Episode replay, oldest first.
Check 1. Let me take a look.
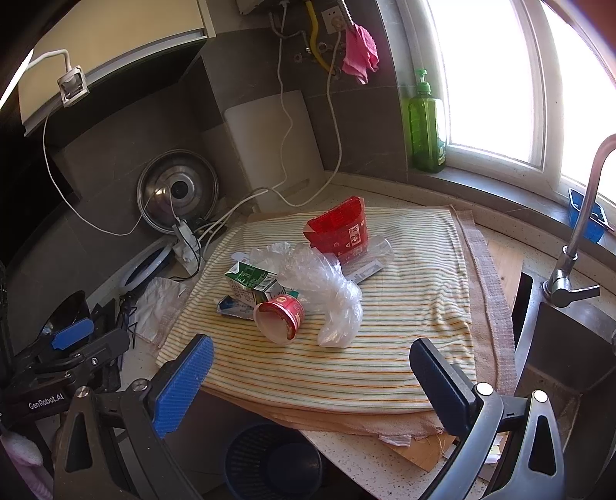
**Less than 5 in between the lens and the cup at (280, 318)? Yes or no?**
No

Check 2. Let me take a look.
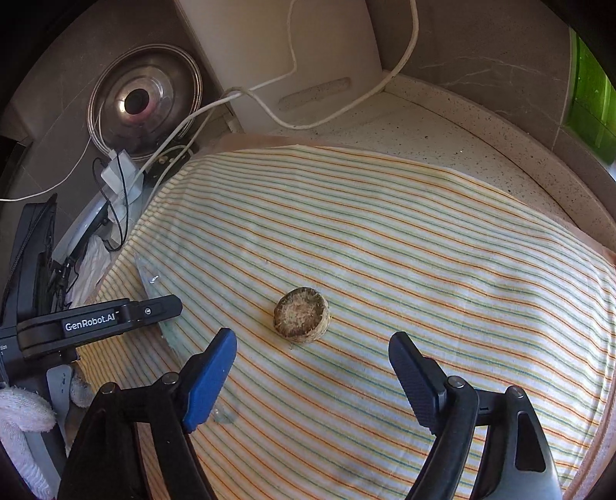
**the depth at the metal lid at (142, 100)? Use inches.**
It's about 12.8 in away.

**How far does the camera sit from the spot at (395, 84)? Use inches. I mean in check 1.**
Around 17.4 in.

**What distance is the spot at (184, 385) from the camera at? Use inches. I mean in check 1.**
Somewhere near 3.1 in.

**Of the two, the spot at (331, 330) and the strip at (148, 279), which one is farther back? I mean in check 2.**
I think the strip at (148, 279).

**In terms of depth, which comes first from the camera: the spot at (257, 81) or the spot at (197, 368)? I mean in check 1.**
The spot at (197, 368) is nearer.

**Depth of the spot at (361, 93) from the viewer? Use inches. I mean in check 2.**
Approximately 14.0 in.

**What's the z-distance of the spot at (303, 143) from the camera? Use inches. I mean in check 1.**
Maybe 29.3 in.

